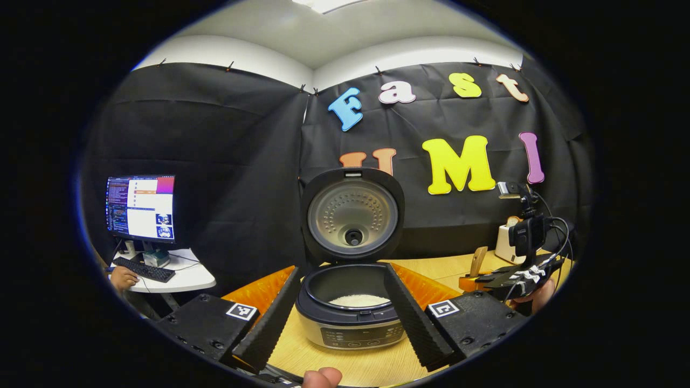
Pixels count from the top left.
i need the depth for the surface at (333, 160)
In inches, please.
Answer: 38.0 inches
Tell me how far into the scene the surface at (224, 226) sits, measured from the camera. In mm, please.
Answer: 693 millimetres
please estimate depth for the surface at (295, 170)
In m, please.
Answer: 1.009 metres
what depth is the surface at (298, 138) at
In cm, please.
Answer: 102.8 centimetres
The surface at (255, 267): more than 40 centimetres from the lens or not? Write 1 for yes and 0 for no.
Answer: 1
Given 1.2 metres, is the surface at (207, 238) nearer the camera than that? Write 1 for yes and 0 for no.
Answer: 1
